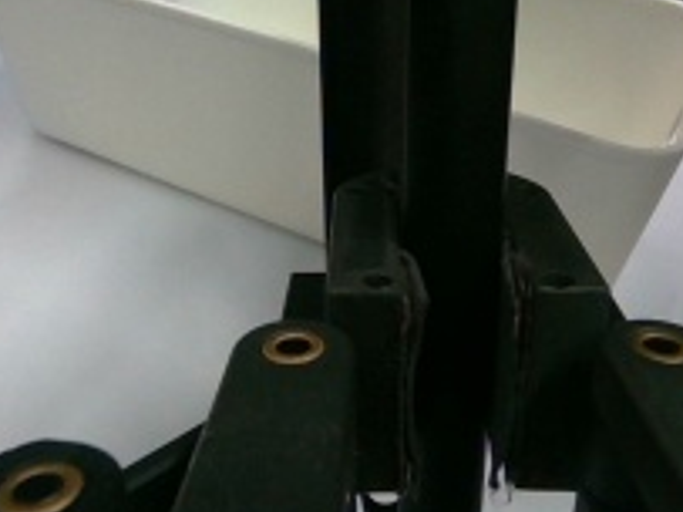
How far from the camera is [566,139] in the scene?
0.201 meters

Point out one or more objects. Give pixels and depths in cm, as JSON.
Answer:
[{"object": "white bin", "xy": [210, 89], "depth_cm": 25.4}]

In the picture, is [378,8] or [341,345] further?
[378,8]

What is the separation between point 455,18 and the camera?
0.241 ft

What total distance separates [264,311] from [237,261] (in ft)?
0.089

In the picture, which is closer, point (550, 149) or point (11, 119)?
point (550, 149)

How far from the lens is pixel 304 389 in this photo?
68mm

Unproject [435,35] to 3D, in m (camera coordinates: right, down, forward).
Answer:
(0.010, -0.023, 0.075)

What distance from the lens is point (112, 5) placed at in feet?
0.806

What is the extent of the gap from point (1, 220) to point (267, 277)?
0.369 feet

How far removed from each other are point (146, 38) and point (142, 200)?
80mm

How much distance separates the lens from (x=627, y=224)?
8.59 inches

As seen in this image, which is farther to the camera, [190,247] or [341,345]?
[190,247]

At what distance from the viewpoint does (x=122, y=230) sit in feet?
0.976

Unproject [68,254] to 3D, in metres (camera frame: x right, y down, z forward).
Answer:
(-0.106, -0.001, 0.288)

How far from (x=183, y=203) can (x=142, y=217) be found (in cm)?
1.7

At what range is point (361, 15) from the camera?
0.113 m

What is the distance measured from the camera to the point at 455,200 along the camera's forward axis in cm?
8.1
